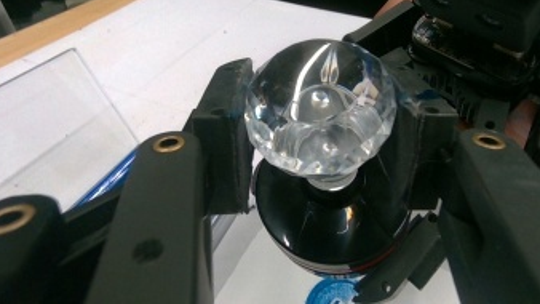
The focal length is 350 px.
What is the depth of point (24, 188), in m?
0.247
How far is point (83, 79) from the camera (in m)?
0.231
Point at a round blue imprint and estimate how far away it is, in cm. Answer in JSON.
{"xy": [334, 287], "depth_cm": 20.5}
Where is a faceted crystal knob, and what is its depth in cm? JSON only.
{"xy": [320, 93], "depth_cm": 9.3}
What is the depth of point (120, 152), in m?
0.278
